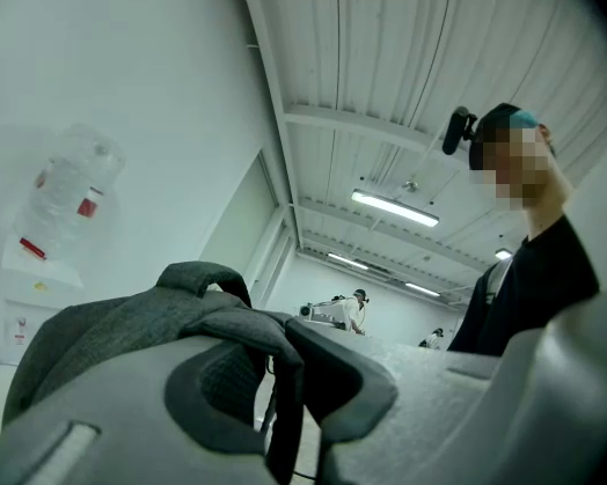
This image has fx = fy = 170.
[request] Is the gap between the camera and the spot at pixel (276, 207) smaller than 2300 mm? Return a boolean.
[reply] false
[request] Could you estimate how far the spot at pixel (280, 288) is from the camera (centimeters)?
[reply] 475.7 cm, roughly.
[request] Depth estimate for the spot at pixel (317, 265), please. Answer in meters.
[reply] 4.859 m or so.
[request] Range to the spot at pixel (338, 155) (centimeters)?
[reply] 210.4 cm or so.
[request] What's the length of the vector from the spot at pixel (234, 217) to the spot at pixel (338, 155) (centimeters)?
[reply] It comes to 153.4 cm.
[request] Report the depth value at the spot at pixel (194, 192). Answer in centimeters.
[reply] Roughly 111.5 cm.
